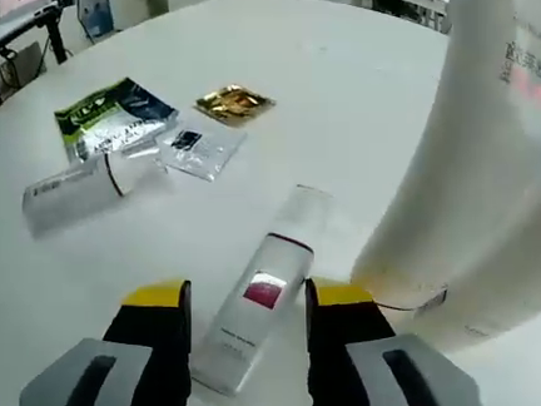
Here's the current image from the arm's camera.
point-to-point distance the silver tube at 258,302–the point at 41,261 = 6.3 in
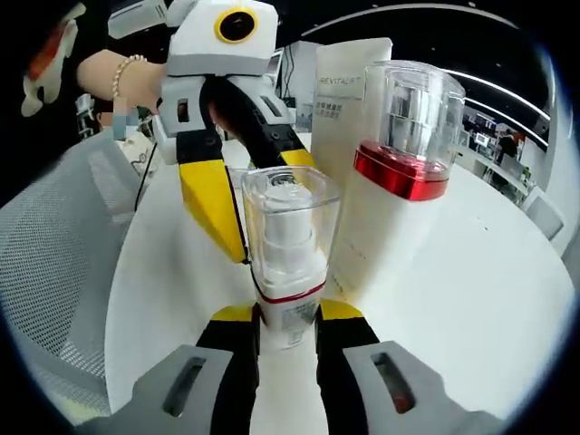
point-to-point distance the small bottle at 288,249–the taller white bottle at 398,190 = 1.7 in
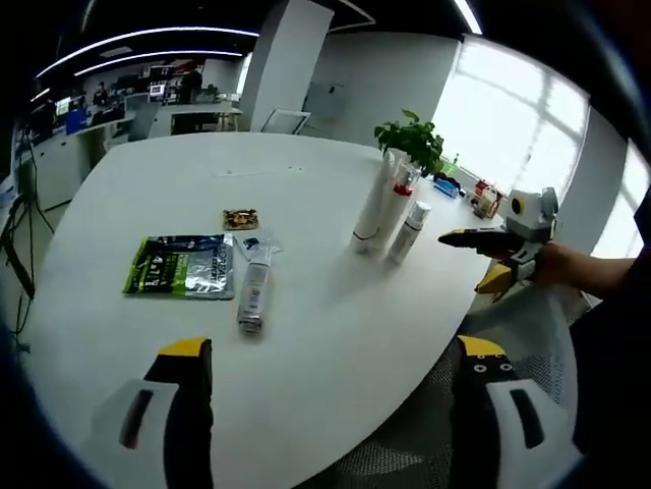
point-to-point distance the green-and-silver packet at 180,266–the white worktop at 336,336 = 8.7 in
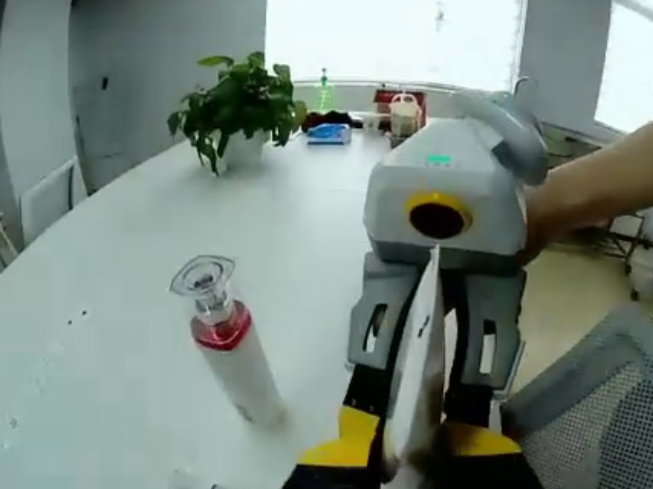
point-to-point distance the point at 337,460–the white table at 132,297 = 18.9 in
